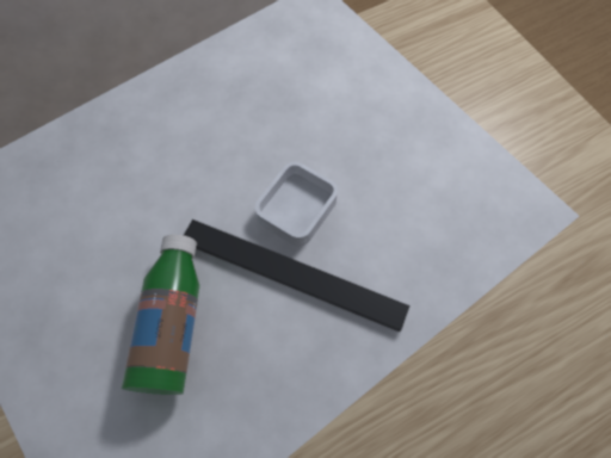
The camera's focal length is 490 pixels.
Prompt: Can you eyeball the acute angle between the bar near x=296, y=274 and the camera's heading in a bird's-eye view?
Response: 67 degrees.

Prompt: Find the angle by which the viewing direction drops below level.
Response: 65 degrees.

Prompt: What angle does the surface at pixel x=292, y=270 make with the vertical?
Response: 90 degrees.

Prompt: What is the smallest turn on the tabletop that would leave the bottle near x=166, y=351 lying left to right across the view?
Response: 87 degrees.

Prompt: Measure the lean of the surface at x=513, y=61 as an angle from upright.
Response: 90 degrees.

